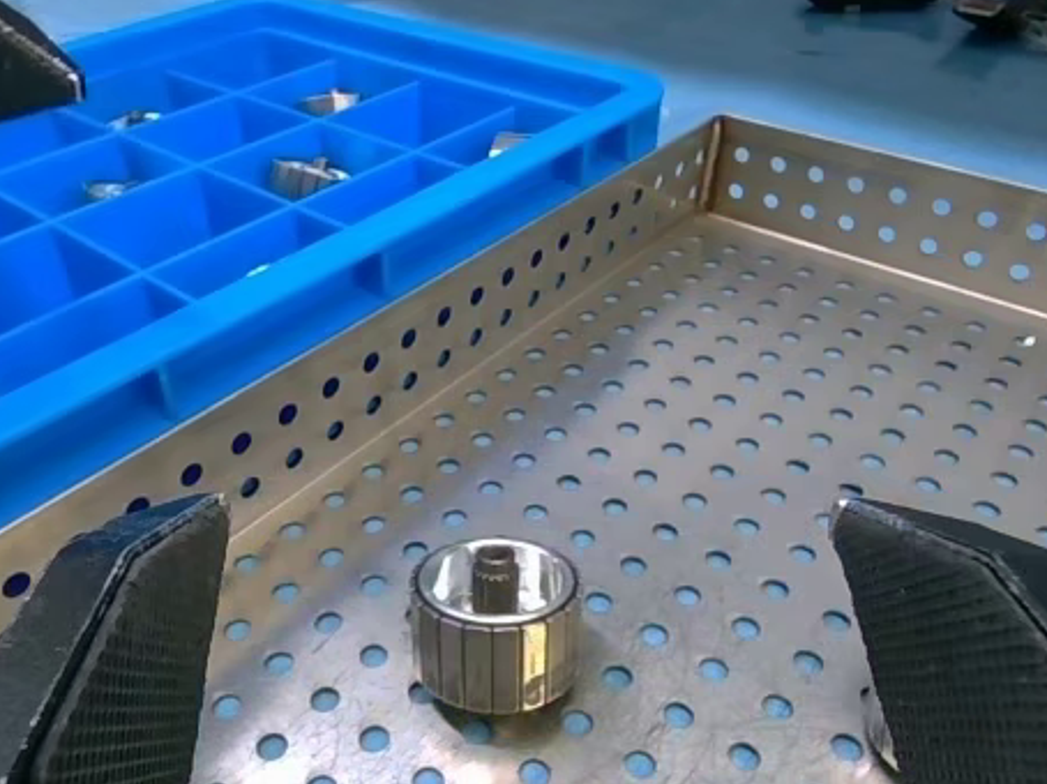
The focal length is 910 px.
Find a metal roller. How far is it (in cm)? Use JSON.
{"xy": [494, 628], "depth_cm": 17.6}
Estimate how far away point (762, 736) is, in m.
0.182
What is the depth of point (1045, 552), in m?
0.077
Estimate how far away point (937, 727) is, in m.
0.082
